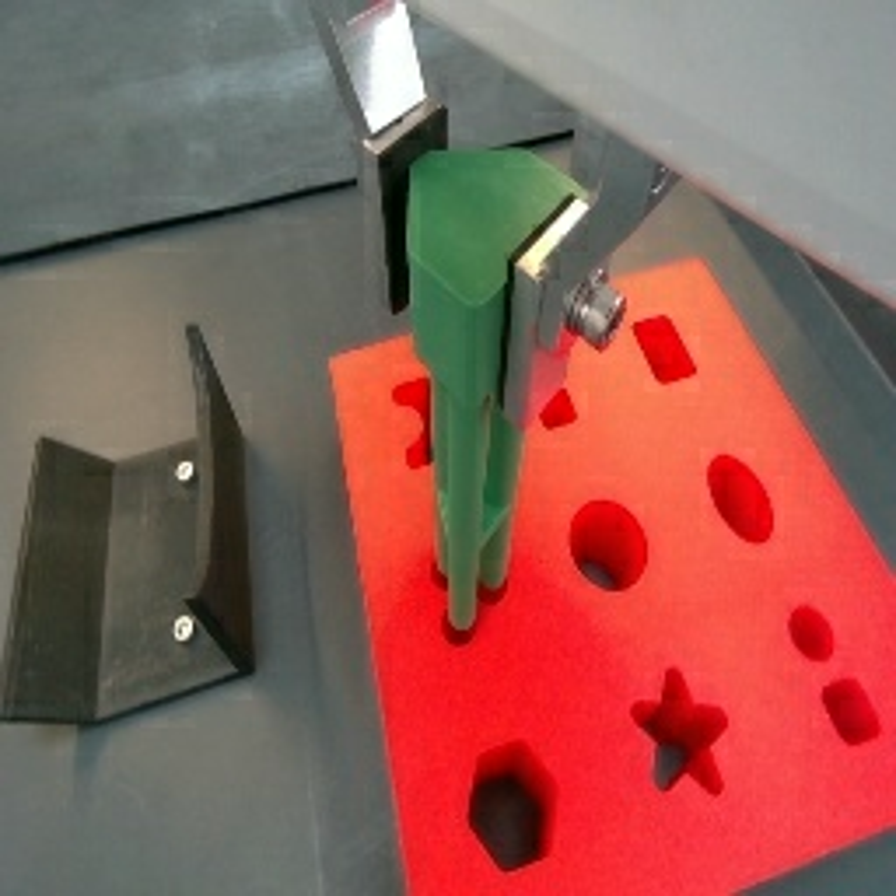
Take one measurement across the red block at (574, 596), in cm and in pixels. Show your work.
True size ≈ 22.5 cm
Edges: (372, 628), (874, 551)
Size in pixels = √((874 - 372)² + (628 - 551)²) = 508 px
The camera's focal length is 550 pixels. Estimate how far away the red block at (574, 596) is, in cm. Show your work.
Distance = focal length · true size / size in pixels = 550 · 22.5 / 508 = 24.4 cm
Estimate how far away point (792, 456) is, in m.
0.265
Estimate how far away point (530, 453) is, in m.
0.271
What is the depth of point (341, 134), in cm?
43.6
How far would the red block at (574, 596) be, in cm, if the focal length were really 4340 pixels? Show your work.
Distance = focal length · true size / size in pixels = 4340 · 22.5 / 508 = 192.2 cm
